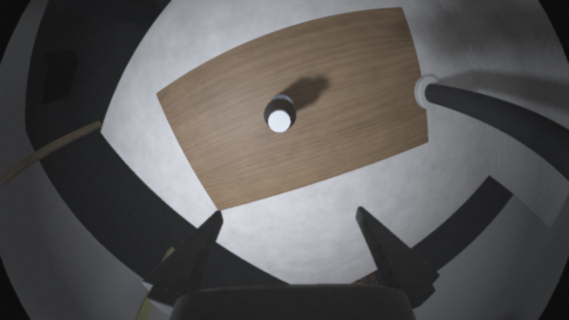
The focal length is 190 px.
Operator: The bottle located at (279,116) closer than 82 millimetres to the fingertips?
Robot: no
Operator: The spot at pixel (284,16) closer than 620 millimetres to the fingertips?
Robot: yes
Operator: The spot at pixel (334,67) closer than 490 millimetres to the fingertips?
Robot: yes
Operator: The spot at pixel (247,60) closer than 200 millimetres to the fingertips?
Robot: no
